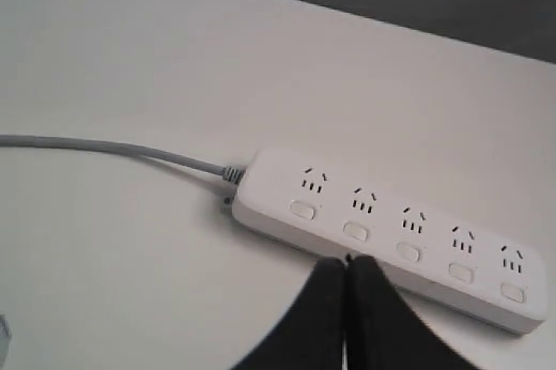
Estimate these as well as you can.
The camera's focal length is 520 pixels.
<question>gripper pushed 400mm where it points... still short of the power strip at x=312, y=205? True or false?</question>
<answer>false</answer>
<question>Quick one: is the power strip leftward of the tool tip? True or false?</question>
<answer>true</answer>
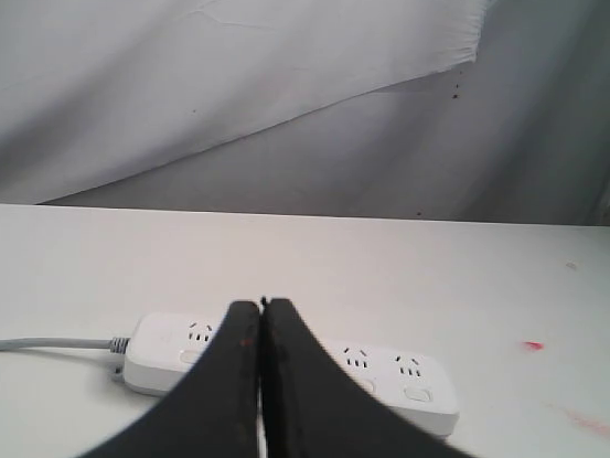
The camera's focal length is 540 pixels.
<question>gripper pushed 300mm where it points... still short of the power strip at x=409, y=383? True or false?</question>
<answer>false</answer>
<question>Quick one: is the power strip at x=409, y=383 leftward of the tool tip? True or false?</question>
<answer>false</answer>
